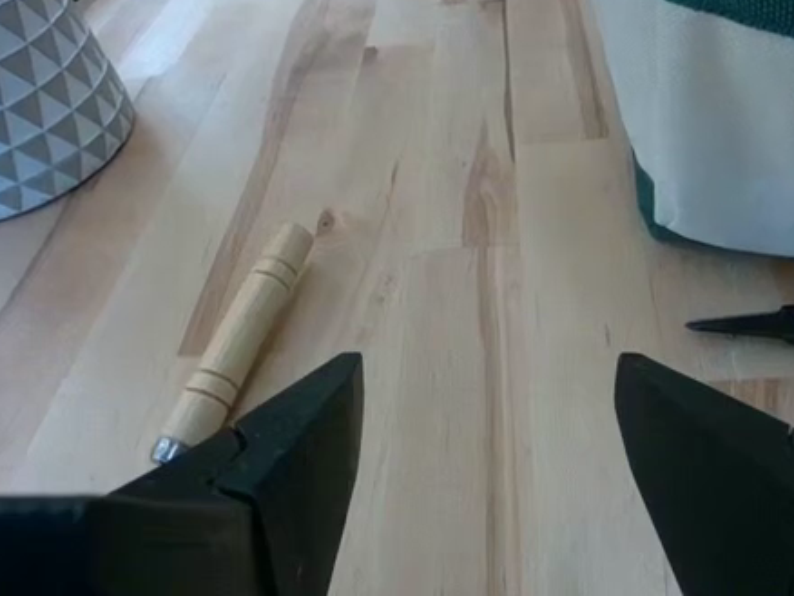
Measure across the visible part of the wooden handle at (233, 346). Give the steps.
True size ≈ 1.6 cm
Edge pixels: (214, 336), (254, 357)
Apparent size = √((254 - 214)² + (357 - 336)²) = 45 px
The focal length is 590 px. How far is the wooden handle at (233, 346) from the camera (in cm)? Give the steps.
Distance from the camera = focal length × true size / apparent size = 590 × 1.6 / 45 = 21.0 cm
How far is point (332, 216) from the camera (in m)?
0.262
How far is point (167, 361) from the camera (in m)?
0.222
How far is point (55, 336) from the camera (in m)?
0.240
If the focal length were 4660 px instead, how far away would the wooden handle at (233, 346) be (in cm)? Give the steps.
Distance from the camera = focal length × true size / apparent size = 4660 × 1.6 / 45 = 165.7 cm
